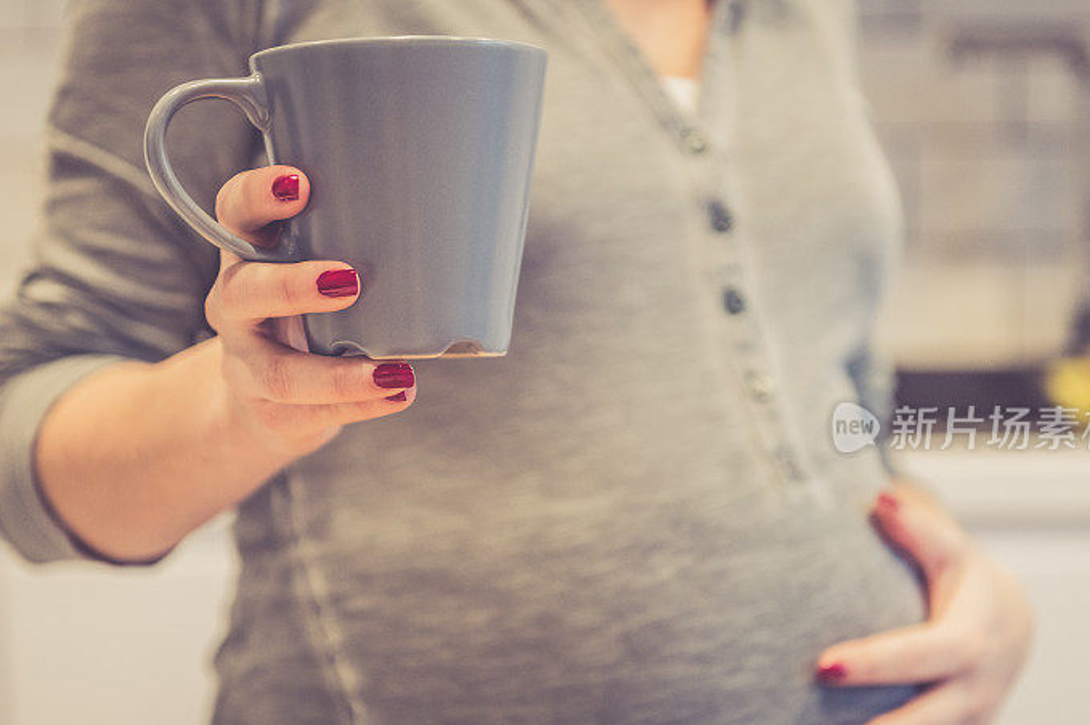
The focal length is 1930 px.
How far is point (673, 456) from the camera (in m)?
0.816
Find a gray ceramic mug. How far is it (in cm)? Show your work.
Location: (392, 180)
Endpoints: (254, 55), (514, 292)
Apparent span = √((514 - 254)² + (292 - 55)²) = 352 px
Physical span ≈ 10.3 cm
Distance from the camera = focal length × physical span / apparent span = 1930 × 10.3 / 352 = 56.5 cm
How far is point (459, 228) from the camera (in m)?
0.570
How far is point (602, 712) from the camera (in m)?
0.815
